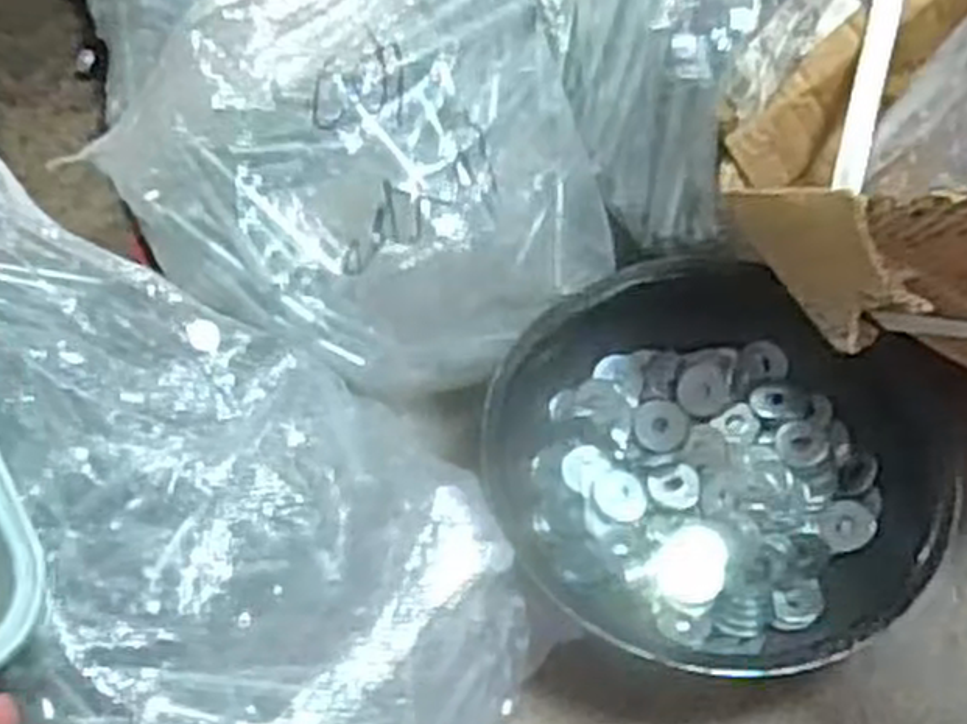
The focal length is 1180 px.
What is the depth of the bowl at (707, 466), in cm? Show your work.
Endpoints: (479, 466), (957, 466)
Real size: about 25.6 cm
Size in pixels = 957 - 479 = 478 px
Depth = focal length * real size / size in pixels = 1180 * 25.6 / 478 = 63.2 cm
